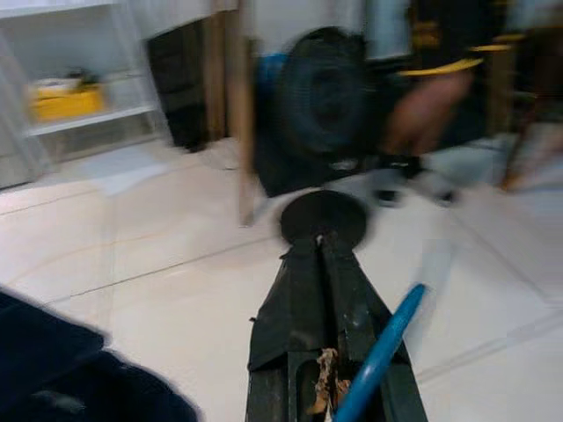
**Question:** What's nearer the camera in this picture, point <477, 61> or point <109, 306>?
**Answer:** It's point <477, 61>.

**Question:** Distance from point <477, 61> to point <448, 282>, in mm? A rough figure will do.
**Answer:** My estimate is 551 mm.

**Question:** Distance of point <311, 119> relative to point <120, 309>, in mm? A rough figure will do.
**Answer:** About 726 mm, straight-line.

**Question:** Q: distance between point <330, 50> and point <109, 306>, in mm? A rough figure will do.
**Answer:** Estimated: 892 mm.

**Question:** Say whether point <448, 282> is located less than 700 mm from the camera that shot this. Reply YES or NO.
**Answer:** NO

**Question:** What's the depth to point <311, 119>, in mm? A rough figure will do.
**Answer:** Roughly 861 mm from the viewpoint.

